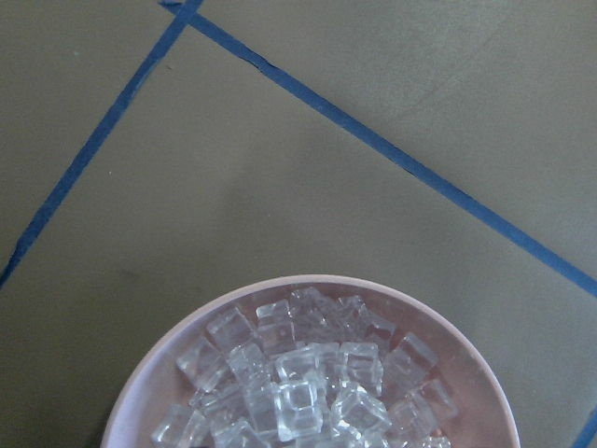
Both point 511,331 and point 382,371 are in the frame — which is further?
point 511,331

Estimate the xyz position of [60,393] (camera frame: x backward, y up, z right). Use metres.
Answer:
(-0.294, -0.117, -0.164)

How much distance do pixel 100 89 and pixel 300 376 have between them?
233mm

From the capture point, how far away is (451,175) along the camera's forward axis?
306 mm

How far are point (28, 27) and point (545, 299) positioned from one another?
0.409 meters

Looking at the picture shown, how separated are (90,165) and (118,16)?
106mm

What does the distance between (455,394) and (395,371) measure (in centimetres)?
3.6

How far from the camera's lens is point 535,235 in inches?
12.11

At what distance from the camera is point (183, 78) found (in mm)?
300

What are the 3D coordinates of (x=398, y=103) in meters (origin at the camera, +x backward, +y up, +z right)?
(-0.305, 0.085, 0.070)

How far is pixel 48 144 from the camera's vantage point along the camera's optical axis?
0.296 meters

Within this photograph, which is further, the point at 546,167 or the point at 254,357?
the point at 546,167

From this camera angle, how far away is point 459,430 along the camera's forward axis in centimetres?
24.7

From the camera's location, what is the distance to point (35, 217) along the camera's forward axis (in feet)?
0.968

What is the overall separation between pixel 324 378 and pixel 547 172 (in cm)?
21.6

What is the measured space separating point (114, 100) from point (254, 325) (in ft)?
0.601

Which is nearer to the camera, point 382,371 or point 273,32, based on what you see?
point 382,371

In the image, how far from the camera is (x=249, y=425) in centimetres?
23.9

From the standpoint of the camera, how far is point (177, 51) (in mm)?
300

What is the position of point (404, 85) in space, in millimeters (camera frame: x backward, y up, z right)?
(-306, 97, 74)

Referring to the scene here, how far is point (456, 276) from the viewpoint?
1.000ft
